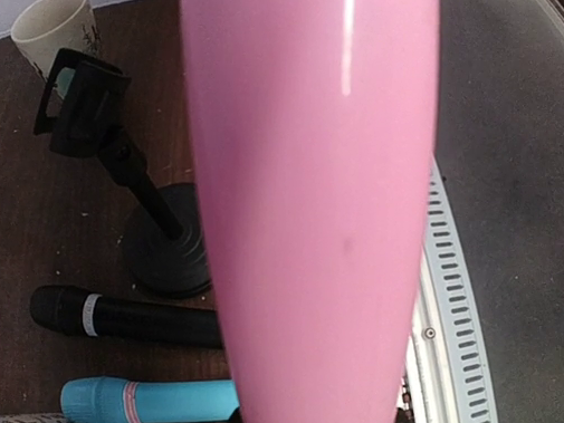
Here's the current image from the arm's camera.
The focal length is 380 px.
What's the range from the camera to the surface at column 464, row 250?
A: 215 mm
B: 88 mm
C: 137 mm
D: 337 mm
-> D
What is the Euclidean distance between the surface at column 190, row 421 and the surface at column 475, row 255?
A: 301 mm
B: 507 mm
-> A
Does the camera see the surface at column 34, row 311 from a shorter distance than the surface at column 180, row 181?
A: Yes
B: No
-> A
